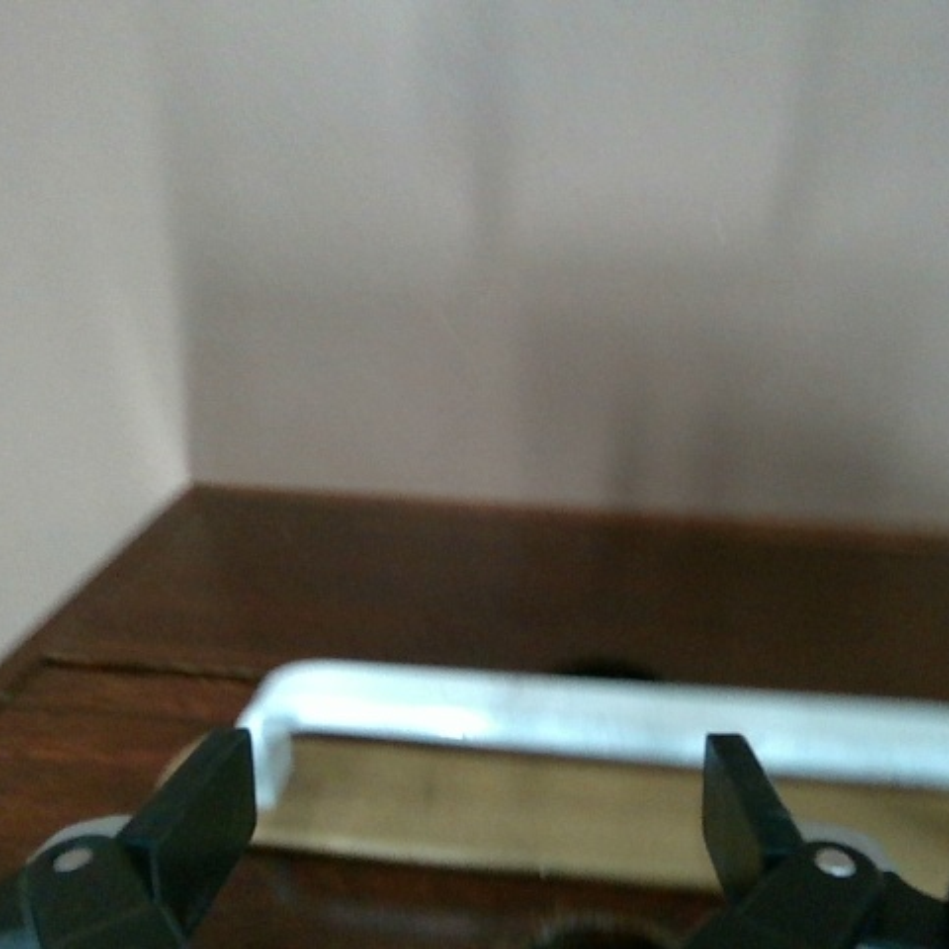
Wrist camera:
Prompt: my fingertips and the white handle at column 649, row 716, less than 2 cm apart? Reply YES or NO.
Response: NO

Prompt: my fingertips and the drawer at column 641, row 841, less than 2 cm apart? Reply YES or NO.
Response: NO

